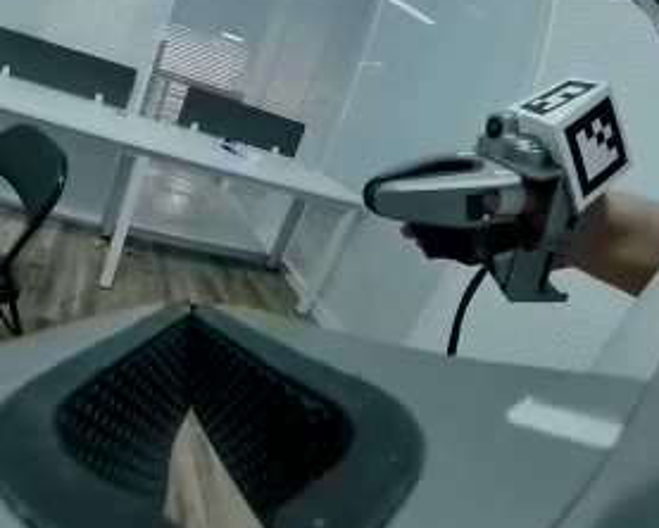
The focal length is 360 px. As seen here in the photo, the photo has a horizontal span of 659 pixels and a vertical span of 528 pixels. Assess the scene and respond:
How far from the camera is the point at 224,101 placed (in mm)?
1821

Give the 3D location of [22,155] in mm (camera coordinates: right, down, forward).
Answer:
(-838, -251, 720)

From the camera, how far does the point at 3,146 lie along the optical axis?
2.402 feet

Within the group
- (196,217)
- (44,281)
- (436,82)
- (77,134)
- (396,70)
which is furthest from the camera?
(196,217)

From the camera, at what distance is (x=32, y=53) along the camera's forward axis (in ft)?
3.692

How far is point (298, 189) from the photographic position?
1.723m

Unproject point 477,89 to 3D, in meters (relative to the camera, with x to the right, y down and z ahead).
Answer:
(0.710, -0.720, 1.553)

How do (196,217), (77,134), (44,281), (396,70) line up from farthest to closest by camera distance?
1. (196,217)
2. (396,70)
3. (44,281)
4. (77,134)

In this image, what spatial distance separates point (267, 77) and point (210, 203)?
2.873 ft

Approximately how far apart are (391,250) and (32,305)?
5.394 ft

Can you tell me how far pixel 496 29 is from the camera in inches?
57.24

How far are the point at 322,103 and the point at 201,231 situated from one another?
1153 mm

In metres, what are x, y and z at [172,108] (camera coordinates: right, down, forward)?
(-0.827, -0.830, 1.695)

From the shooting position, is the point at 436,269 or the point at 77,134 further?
the point at 436,269

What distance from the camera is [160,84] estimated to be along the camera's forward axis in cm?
159.2

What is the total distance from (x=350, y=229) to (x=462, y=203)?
1841mm

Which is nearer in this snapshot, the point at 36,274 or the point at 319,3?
the point at 36,274

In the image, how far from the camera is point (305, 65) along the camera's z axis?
1993mm

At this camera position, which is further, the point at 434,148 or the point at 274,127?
the point at 274,127

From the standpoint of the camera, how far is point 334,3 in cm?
188.7

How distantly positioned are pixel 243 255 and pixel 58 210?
4.133 feet

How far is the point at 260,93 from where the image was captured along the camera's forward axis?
192.9cm

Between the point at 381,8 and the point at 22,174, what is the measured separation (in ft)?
7.451
